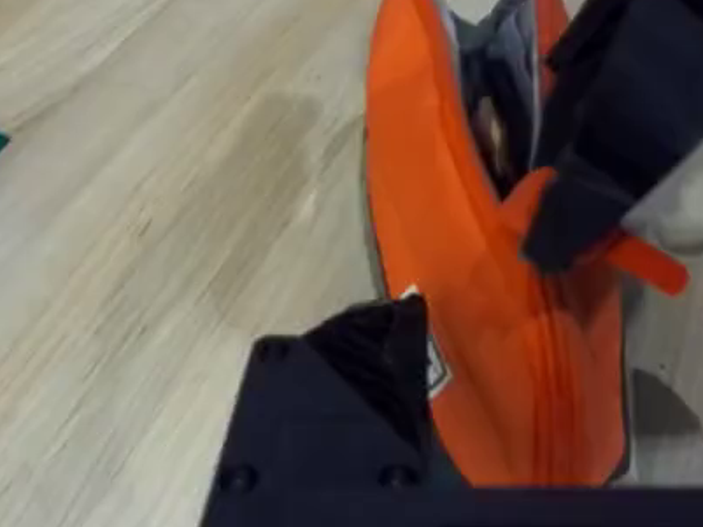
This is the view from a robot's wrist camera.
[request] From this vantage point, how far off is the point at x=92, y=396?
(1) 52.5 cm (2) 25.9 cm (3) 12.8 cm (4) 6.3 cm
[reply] (2) 25.9 cm
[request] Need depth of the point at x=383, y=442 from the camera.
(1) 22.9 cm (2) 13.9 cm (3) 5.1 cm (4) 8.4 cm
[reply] (2) 13.9 cm
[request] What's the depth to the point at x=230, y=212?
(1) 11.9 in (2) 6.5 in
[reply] (1) 11.9 in
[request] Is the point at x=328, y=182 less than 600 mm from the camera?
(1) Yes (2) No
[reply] (1) Yes
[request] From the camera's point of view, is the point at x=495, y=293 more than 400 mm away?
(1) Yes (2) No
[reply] (2) No
